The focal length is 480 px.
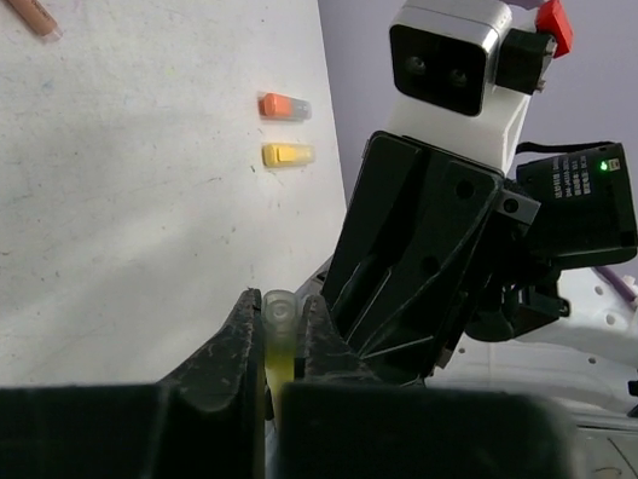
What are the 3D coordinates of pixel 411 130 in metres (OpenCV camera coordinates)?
(0.042, -0.050, 0.218)

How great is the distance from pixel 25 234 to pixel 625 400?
0.49 meters

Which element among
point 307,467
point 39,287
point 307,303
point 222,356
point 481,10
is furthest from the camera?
point 39,287

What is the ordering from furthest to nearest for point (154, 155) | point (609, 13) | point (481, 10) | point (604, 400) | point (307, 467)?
point (609, 13) > point (604, 400) > point (154, 155) > point (481, 10) > point (307, 467)

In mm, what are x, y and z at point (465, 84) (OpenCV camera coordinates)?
(59, -63, 194)

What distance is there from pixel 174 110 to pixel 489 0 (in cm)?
25.4

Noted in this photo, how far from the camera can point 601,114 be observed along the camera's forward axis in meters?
0.65

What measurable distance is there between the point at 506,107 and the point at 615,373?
349 millimetres

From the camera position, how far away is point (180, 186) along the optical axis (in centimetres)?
36.6

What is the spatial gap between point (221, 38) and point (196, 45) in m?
0.04

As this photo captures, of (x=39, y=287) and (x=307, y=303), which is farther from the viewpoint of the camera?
(x=39, y=287)

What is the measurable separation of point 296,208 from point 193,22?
0.24m

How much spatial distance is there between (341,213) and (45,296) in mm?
512

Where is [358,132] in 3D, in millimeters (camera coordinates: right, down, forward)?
(61, -168, 755)

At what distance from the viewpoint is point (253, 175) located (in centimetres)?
47.4

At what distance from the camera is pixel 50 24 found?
252mm

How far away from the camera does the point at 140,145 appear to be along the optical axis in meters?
0.33

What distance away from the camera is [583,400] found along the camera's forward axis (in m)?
0.44

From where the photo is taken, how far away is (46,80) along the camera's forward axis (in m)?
0.26

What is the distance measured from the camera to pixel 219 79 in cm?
42.4

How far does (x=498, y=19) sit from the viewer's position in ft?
0.58

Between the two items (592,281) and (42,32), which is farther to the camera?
(592,281)

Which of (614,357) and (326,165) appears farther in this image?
(326,165)
